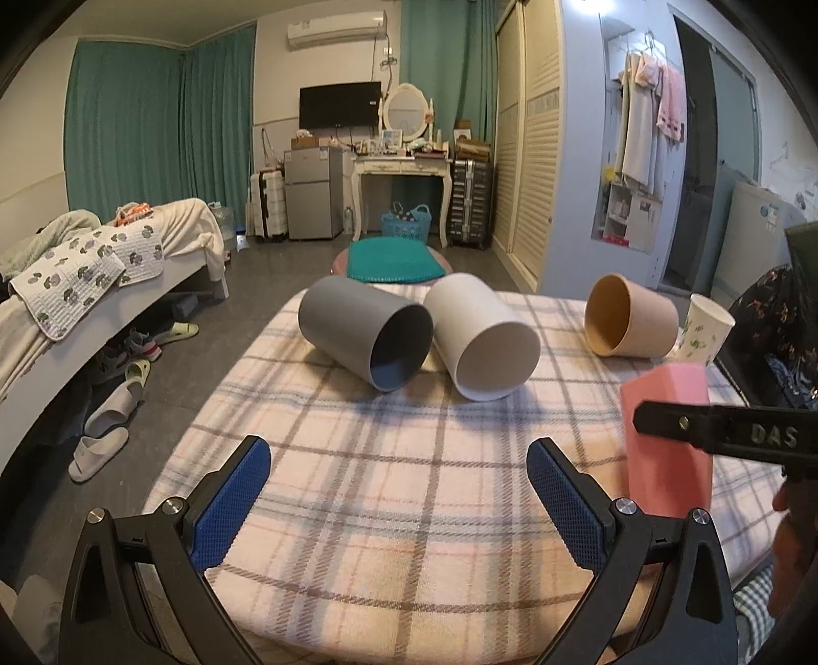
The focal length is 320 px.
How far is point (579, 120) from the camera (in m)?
0.87
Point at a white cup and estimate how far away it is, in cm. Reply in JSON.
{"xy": [490, 349], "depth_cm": 21.6}
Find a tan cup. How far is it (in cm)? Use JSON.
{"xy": [612, 319], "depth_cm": 29.6}
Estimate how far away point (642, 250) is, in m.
1.15
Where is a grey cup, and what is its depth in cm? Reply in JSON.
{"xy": [376, 329], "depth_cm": 20.7}
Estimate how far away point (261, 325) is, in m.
1.35
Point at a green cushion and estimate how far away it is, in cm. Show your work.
Position in the image: (376, 259)
Endpoints: (347, 260), (435, 260)
Size in the image = 435 − 347 = 88 px
Real size ≈ 18.3 cm
Distance from the camera = focal length × real size ÷ size in the image = 320 × 18.3 ÷ 88 = 66.5 cm
